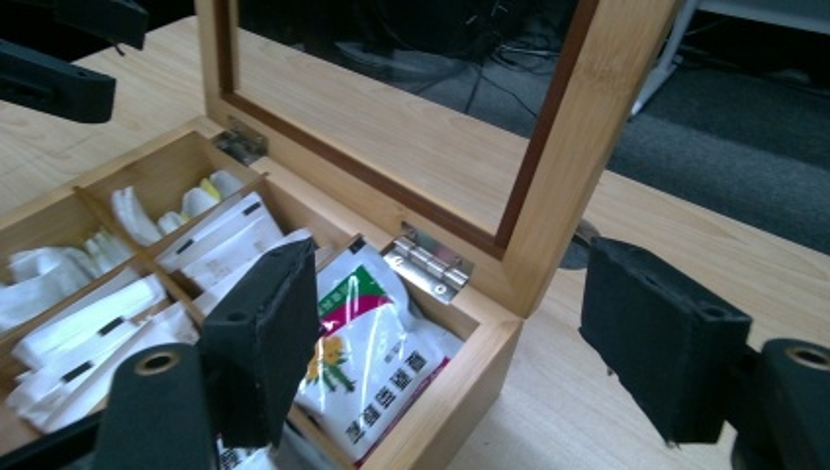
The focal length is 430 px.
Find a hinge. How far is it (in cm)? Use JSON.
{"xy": [425, 261], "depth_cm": 18.3}
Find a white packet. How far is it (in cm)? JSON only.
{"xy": [384, 351], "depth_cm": 17.3}
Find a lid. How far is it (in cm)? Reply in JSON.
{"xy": [492, 188], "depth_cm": 31.9}
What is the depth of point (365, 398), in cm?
16.8
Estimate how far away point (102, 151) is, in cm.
36.4
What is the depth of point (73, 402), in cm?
16.1
